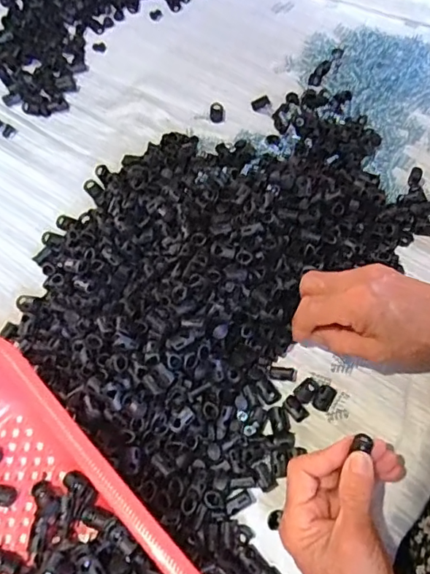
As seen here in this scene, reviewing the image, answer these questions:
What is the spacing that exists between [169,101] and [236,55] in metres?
0.099

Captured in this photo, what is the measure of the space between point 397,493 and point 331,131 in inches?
13.13

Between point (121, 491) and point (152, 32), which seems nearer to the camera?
point (121, 491)

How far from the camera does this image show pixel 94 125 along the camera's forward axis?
57.0cm

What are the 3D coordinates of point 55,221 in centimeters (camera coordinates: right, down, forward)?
(-14.8, -6.4, 52.2)

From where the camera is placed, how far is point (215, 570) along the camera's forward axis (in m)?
0.367

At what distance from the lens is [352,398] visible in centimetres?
40.9

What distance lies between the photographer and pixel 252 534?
0.381 meters

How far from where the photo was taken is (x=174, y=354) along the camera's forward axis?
1.317 feet

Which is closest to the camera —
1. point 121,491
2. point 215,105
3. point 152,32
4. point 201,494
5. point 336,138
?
point 121,491

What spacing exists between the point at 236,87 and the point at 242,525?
17.11 inches

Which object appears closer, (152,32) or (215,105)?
(215,105)

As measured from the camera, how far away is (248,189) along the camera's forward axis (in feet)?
1.446

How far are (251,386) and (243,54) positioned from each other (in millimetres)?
387

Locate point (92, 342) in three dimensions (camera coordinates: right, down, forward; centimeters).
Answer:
(-9.3, 4.3, 42.8)

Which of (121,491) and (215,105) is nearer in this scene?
(121,491)

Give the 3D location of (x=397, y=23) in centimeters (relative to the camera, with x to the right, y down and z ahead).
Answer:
(21.9, -31.3, 59.0)

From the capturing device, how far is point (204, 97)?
1.849ft

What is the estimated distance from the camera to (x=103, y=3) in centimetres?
64.7

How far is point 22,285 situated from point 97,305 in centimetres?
9.2

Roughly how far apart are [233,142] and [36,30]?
0.295 meters

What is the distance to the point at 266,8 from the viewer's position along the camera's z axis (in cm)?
62.6

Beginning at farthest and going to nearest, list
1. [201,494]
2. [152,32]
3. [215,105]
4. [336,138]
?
[152,32]
[215,105]
[336,138]
[201,494]
